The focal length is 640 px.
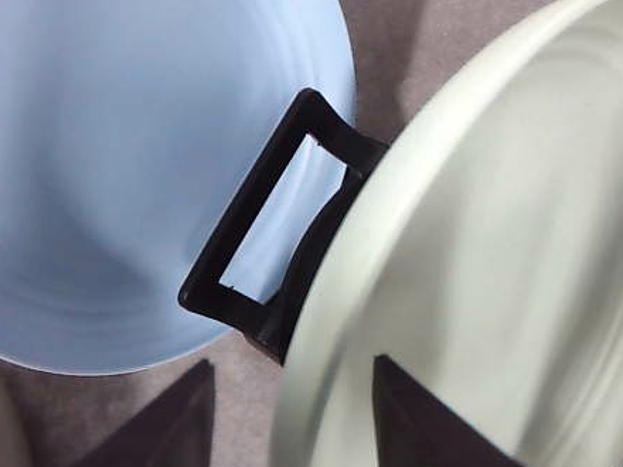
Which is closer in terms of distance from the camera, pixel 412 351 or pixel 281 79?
pixel 412 351

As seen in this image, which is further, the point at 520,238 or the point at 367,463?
the point at 520,238

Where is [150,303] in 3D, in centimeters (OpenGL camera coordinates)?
(-7.3, -3.2, -28.8)

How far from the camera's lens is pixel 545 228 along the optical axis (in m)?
0.186

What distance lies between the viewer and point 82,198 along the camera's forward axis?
10.27 inches

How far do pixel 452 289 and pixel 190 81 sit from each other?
15.9 centimetres

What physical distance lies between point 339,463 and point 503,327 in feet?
0.242

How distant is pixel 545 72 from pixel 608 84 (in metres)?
0.029

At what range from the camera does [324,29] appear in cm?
27.9

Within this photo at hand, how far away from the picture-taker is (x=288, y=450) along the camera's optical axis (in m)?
0.110

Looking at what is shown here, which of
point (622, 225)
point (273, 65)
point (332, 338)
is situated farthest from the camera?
point (273, 65)

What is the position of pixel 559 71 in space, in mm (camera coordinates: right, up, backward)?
(57, 37, -150)

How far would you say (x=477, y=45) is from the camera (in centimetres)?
32.4

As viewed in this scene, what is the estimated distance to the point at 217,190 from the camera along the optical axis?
11.50 inches

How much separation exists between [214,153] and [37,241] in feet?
0.275

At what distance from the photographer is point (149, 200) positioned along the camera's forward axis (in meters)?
0.279

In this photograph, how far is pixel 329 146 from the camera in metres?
0.290

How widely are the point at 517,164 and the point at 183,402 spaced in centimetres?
10.3

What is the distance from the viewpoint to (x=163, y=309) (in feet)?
0.954

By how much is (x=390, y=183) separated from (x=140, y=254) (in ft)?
0.656

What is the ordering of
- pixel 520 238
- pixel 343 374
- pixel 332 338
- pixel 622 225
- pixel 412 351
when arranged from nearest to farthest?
pixel 332 338 < pixel 343 374 < pixel 412 351 < pixel 520 238 < pixel 622 225

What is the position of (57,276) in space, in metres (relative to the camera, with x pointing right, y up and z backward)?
(-0.103, -0.018, -0.258)

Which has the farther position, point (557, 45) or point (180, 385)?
point (557, 45)
